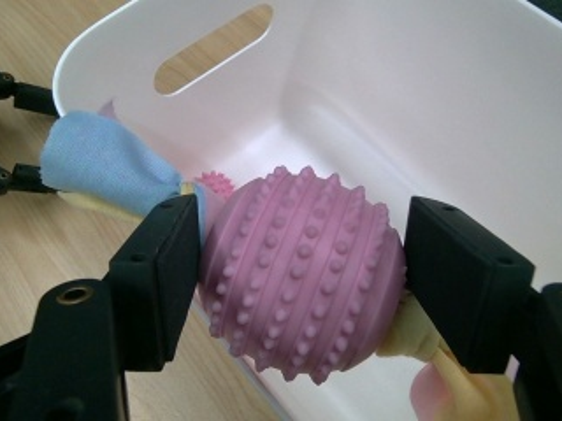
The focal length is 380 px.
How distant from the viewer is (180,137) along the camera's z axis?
24.5 centimetres

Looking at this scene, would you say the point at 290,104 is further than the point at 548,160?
Yes

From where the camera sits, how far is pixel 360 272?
9.0cm

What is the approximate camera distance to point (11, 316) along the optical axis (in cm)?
25.4

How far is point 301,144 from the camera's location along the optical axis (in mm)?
304

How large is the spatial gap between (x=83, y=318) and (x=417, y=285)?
0.247 ft

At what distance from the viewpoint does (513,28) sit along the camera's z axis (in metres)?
0.177

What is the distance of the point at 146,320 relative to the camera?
2.79 inches

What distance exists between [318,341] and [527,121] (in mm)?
177

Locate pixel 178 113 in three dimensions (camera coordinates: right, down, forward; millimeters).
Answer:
(-62, -59, 229)

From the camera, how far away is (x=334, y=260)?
0.089 m

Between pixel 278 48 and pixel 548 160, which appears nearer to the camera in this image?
pixel 548 160

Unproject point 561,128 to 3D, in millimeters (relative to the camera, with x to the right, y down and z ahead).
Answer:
(135, -40, 187)

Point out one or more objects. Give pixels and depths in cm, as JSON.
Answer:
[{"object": "pink knobbly ball", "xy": [304, 271], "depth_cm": 8.9}, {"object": "white bin", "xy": [443, 86], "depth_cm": 22.4}]

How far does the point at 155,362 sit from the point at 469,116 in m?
0.217

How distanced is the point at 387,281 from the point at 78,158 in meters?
0.092

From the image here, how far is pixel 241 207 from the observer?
9.7 cm
